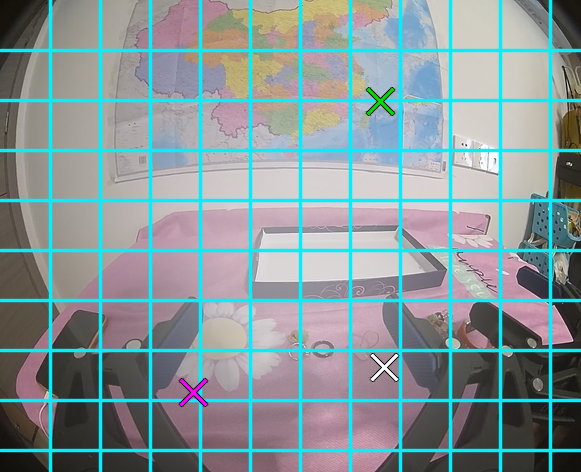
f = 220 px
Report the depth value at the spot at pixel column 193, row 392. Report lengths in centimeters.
15.2 centimetres
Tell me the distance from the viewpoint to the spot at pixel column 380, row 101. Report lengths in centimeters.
43.4 centimetres
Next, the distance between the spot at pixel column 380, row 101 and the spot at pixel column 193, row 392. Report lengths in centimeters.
62.0 centimetres
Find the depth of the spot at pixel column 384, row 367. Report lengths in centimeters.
18.2 centimetres
